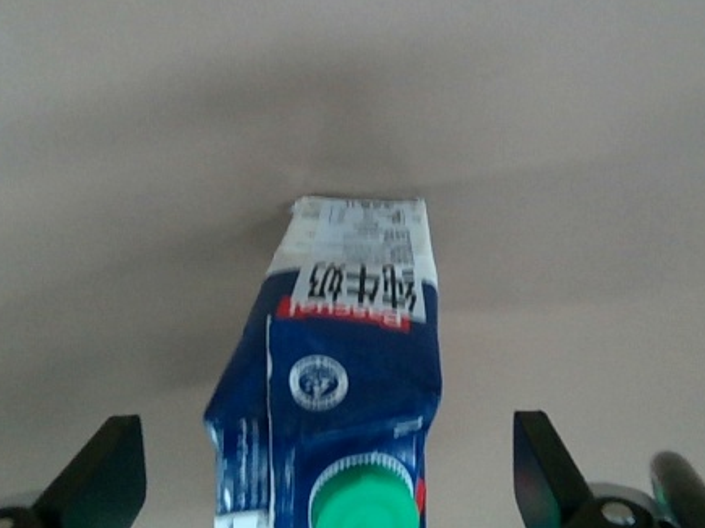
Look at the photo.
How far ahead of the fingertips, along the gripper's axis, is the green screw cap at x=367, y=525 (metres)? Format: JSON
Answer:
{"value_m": 0.009}
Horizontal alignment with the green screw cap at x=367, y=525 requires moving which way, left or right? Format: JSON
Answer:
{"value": "right"}
